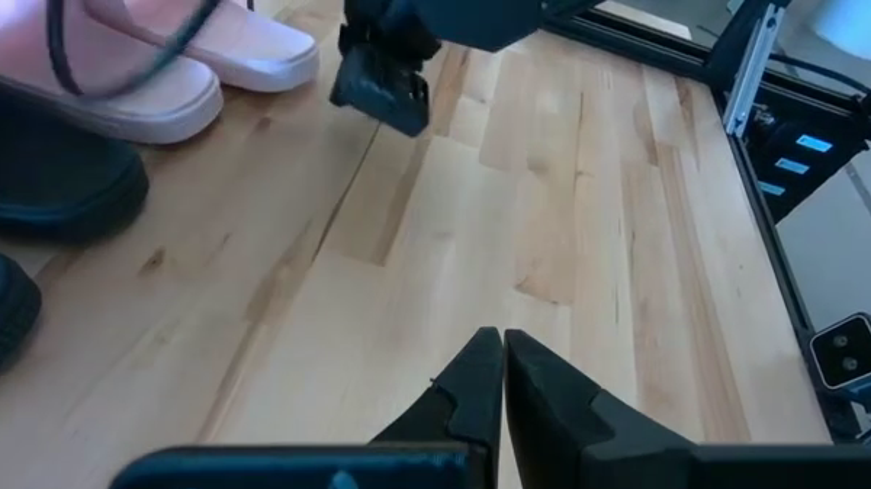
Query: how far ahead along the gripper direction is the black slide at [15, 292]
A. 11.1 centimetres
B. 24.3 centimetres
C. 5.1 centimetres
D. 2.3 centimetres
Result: A
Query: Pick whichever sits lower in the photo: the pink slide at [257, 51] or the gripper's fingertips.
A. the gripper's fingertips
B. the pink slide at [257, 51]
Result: A
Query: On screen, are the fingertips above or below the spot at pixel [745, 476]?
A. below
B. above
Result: B
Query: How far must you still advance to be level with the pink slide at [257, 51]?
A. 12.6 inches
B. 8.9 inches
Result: A
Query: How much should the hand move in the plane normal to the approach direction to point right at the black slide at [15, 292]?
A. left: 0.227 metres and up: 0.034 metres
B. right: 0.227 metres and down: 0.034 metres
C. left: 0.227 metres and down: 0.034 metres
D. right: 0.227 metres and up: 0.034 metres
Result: C
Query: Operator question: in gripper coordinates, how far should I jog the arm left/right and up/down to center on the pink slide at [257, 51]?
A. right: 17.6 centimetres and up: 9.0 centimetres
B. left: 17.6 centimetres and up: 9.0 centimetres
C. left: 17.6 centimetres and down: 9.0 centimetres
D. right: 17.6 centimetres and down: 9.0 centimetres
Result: B
